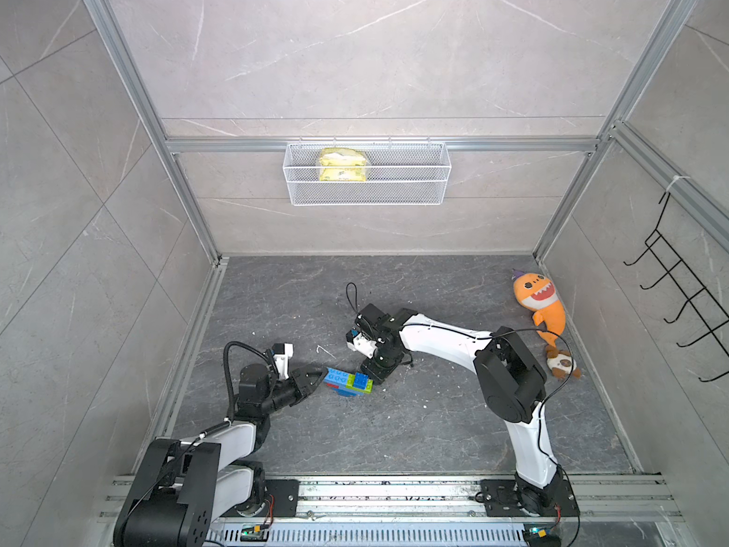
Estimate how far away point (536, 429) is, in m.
0.57
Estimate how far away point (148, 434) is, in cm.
89.5
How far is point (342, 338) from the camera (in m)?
1.02
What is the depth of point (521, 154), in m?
0.98
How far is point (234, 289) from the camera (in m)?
1.14
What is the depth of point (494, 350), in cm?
56.6
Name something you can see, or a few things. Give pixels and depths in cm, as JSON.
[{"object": "aluminium frame rail", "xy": [169, 140], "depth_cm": 93.0}, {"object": "black wire hook rack", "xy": [656, 243], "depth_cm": 77.3}, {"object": "white wire mesh basket", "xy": [314, 174], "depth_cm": 90.7}, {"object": "yellow packet in basket", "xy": [329, 156], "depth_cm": 88.0}, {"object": "metal base rail", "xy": [452, 510], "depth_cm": 74.1}, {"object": "orange shark plush toy", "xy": [537, 294], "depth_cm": 101.9}]
